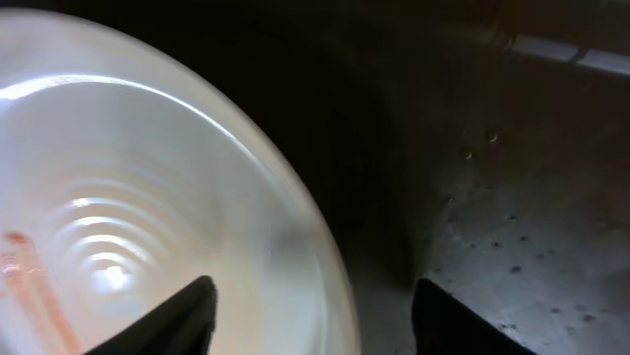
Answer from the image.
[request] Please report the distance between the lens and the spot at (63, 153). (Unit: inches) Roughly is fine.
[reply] ~5 in
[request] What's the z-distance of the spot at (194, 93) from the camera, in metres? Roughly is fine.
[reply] ~0.12 m
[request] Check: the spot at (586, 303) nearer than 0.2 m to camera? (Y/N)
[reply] Y
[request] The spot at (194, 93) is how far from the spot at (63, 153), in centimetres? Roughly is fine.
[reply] ~7 cm
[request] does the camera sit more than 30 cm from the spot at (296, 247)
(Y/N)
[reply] N
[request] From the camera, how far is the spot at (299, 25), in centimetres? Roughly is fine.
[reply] ~11 cm
